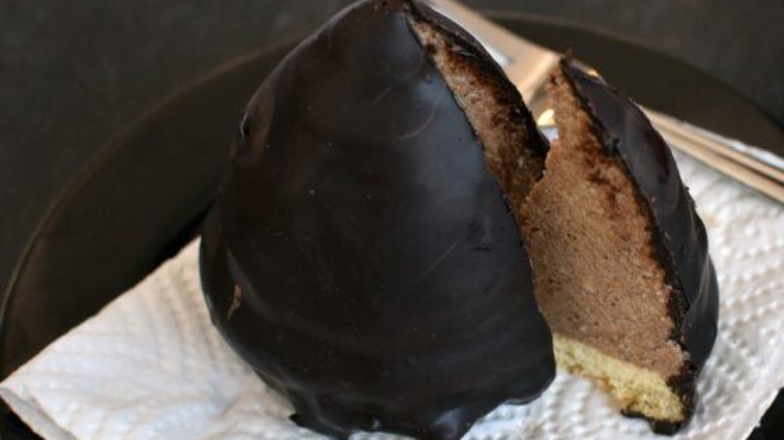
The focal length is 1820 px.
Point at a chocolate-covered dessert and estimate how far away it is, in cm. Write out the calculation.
Pixel: (449, 238)
Edge pixels: (227, 179), (713, 305)
Size in pixels = sqrt((713 - 227)**2 + (305 - 179)**2) = 502 px
Real size ~ 9.2 cm
Distance = focal length * real size / size in pixels = 1820 * 9.2 / 502 = 33.4 cm
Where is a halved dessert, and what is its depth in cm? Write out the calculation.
Pixel: (621, 253)
Edge pixels: (568, 60), (663, 432)
Size in pixels = sqrt((663 - 568)**2 + (432 - 60)**2) = 384 px
Real size ~ 7.3 cm
Distance = focal length * real size / size in pixels = 1820 * 7.3 / 384 = 34.6 cm
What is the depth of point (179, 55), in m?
0.468
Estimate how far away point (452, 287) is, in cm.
33.0
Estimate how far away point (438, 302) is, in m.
0.331
